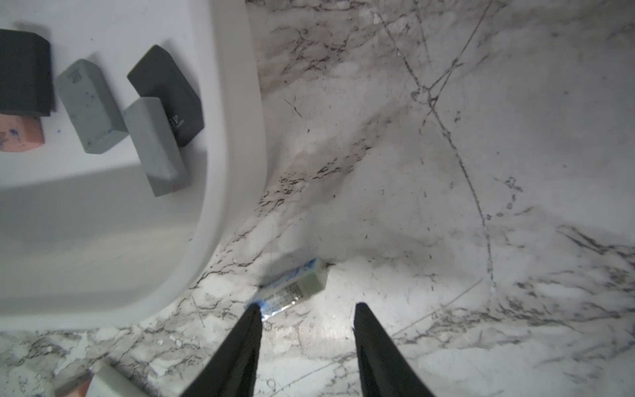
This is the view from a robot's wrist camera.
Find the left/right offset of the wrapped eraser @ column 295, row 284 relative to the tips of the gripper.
Left: 0.3 inches.
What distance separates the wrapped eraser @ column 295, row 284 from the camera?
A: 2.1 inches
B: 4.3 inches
B
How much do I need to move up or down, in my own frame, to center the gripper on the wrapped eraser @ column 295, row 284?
Up: 0.1 inches.
